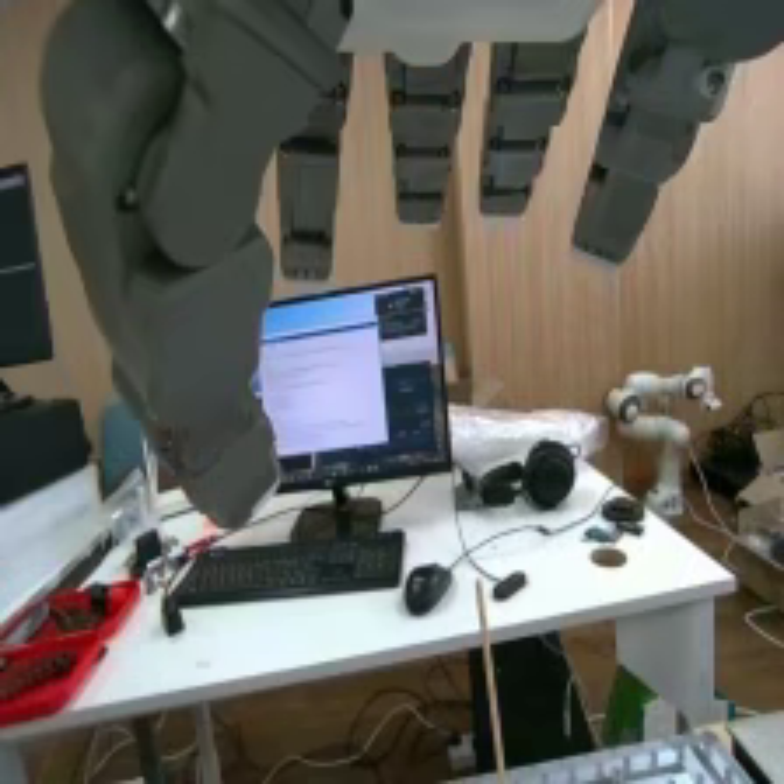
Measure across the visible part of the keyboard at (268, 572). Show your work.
Actual size ≈ 44.7 cm
Opposite edges: (178, 581), (401, 559)
Size in pixels = √((401 − 178)² + (581 − 559)²) = 224 px
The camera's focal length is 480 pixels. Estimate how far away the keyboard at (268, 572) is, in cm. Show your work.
Distance = focal length × actual size / size in pixels = 480 × 44.7 / 224 = 95.8 cm
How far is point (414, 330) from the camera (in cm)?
104.6
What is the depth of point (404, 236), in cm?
277.2
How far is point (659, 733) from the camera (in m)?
1.036
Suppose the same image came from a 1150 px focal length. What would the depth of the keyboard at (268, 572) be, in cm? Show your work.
Distance = focal length × actual size / size in pixels = 1150 × 44.7 / 224 = 229.5 cm
